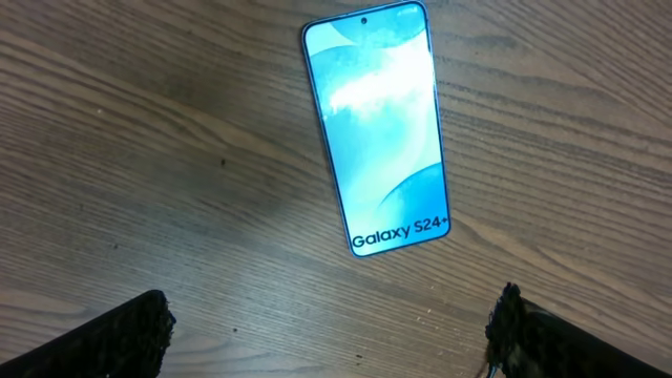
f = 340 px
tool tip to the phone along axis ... 0.141 metres
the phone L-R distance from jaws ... right: 0.030 metres
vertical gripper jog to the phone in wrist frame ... up: 0.014 metres
